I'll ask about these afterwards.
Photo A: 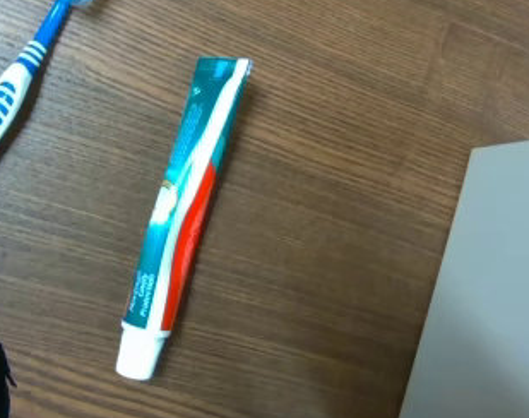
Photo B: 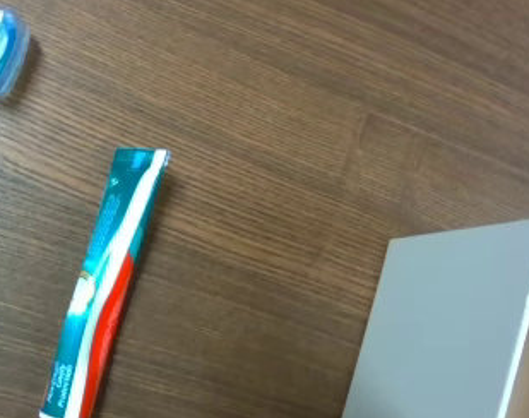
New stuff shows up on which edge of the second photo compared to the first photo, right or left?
Right.

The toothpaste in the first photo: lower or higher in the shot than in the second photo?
Higher.

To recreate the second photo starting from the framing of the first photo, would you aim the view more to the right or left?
Right.

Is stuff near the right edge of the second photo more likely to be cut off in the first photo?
Yes.

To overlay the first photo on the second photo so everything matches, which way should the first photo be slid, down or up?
Down.

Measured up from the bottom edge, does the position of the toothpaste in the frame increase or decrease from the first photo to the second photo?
Decrease.

